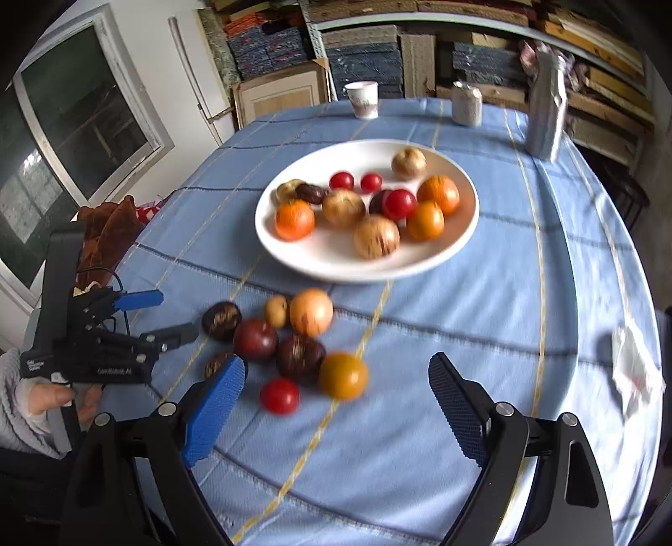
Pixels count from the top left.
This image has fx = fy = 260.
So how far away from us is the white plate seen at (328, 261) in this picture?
261 millimeters
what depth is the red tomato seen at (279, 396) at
176 millimeters
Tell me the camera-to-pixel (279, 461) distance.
162 millimeters
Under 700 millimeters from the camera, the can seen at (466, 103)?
Yes
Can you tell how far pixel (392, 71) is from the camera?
975 millimeters
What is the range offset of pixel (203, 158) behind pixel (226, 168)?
801 millimeters
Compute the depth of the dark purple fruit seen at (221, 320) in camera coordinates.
234 millimeters
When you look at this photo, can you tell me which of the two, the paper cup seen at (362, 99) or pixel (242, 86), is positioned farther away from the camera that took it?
Pixel (242, 86)
